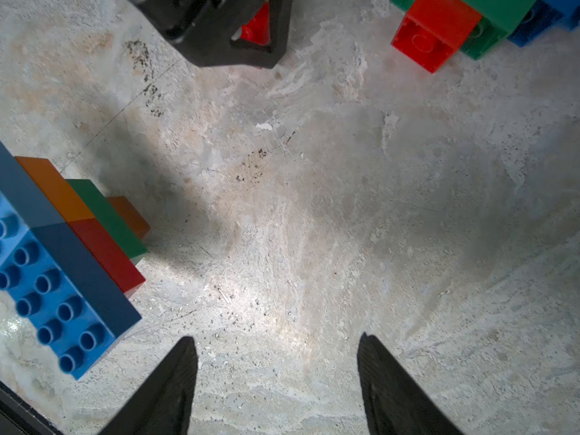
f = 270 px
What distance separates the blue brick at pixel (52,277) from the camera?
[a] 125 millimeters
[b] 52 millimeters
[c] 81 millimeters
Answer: [a]
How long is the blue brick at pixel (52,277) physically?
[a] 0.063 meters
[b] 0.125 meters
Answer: [a]
